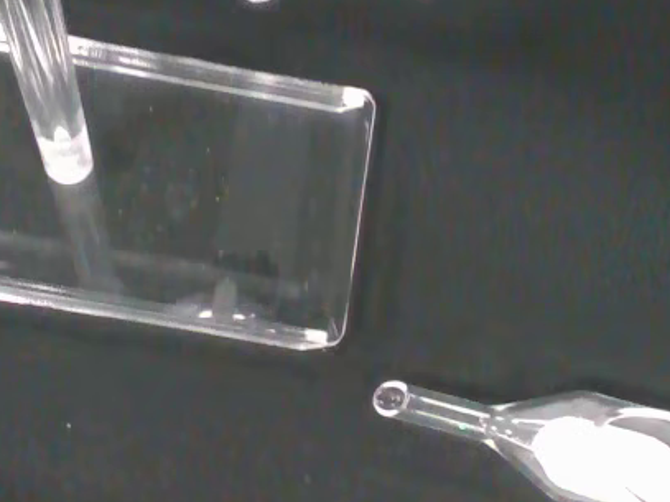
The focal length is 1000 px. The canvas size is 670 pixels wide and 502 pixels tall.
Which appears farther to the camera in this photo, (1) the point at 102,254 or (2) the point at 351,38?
(2) the point at 351,38

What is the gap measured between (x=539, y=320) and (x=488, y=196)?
0.047m

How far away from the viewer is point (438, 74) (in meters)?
0.372

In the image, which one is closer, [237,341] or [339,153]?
[237,341]

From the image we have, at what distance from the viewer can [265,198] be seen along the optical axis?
1.130 feet

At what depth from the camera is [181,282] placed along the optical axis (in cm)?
32.9

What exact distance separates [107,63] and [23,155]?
0.150ft

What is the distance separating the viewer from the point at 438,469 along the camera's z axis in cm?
31.8

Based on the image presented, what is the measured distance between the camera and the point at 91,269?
32.6cm

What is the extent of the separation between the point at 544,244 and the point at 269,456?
12.1 cm

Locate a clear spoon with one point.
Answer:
[570, 446]

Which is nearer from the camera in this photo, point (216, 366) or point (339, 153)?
point (216, 366)

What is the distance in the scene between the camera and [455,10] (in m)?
0.384

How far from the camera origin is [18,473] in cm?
30.0

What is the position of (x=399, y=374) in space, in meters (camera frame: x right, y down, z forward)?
(0.021, 0.040, 0.328)

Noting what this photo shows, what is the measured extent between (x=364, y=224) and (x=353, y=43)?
0.237ft

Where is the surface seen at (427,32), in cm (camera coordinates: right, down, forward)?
(3.4, -8.1, 37.9)

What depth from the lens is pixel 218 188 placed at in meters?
0.343
